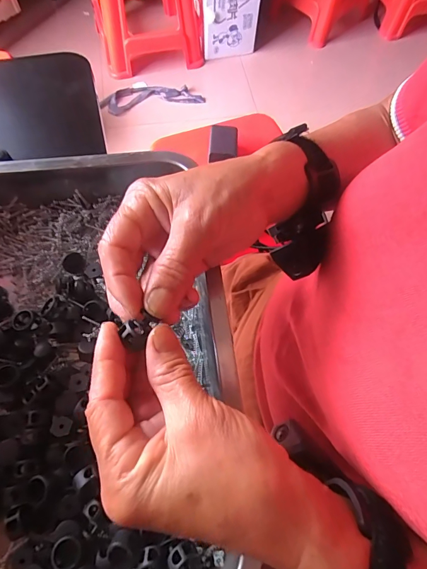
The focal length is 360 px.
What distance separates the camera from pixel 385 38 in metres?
1.659

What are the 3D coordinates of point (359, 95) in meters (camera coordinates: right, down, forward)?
(0.713, -0.925, 1.652)

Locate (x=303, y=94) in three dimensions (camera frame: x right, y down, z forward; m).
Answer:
(0.410, -0.872, 1.562)

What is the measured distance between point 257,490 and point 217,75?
170.7cm

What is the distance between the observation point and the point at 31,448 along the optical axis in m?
0.248

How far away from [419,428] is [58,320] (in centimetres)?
23.8

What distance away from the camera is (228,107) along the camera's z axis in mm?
1444

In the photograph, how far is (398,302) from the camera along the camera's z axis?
0.189 metres

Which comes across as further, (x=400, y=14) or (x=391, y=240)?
(x=400, y=14)

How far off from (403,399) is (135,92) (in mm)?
1591

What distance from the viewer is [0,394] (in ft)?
0.848

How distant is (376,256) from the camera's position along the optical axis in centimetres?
20.8

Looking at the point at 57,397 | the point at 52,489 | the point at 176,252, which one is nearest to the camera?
the point at 176,252

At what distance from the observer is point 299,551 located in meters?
0.156

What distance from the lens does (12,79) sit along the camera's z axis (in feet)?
1.304

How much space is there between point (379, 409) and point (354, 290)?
0.239 ft

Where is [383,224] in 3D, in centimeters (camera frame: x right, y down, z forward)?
(10.1, -3.6, 20.6)

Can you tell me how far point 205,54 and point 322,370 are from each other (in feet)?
5.637

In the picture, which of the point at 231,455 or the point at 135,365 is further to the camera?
the point at 135,365

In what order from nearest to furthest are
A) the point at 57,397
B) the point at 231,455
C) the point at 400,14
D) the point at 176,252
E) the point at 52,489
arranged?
the point at 231,455 → the point at 176,252 → the point at 52,489 → the point at 57,397 → the point at 400,14

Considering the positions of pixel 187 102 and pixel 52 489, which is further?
pixel 187 102

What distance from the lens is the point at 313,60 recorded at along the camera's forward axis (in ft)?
5.225

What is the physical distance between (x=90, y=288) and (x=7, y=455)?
0.120 m
